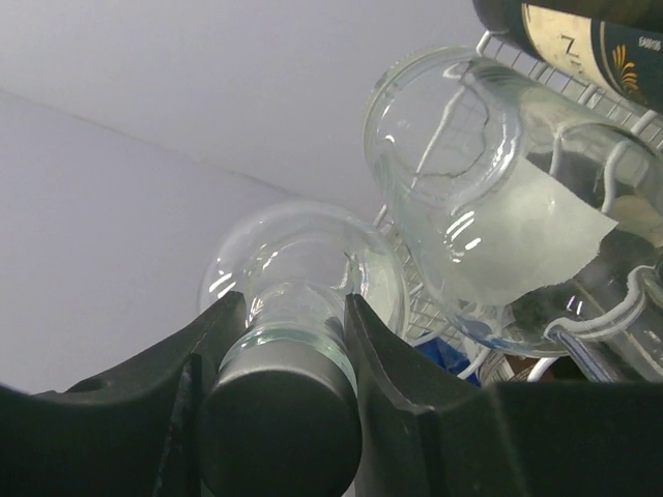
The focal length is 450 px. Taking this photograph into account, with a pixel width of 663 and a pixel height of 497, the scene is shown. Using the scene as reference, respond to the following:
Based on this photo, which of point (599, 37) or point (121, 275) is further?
point (121, 275)

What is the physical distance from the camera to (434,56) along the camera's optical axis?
22.6 centimetres

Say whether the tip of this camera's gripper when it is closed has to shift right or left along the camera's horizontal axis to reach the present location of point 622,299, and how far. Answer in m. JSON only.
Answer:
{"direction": "right", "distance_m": 0.098}

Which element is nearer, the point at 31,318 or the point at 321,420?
the point at 321,420

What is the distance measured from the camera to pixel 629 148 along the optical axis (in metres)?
0.144

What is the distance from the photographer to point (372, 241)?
0.600 feet

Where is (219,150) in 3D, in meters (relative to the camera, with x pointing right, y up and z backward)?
(-0.156, 0.136, -0.615)

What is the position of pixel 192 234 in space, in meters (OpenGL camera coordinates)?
(-0.190, 0.019, -0.603)

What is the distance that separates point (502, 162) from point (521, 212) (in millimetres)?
22

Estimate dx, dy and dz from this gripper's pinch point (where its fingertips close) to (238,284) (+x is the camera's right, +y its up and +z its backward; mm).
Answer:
(-22, 5, -16)

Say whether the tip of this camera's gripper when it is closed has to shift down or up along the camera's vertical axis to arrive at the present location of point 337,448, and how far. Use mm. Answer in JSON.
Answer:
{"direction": "down", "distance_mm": 17}

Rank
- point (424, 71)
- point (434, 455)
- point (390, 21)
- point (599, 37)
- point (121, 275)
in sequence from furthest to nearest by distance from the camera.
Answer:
point (121, 275) → point (390, 21) → point (424, 71) → point (599, 37) → point (434, 455)

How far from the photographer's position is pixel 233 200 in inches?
25.51

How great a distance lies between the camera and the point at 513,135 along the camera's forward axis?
16.6 centimetres

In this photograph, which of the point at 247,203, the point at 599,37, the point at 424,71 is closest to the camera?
the point at 599,37

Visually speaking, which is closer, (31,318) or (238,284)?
(238,284)

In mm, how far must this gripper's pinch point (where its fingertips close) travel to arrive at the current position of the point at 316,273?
19

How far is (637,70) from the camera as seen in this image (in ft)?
0.440

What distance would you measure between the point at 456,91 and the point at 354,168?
38.8 centimetres

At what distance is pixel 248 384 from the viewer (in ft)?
0.259

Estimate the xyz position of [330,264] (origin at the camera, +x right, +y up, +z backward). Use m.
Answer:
(0.000, -0.006, -0.168)

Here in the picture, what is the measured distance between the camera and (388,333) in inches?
4.16

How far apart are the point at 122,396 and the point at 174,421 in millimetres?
14

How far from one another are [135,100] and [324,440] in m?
0.581

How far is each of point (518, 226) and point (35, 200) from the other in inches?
22.70

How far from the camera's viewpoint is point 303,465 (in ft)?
0.260

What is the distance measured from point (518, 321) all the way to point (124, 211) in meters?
0.541
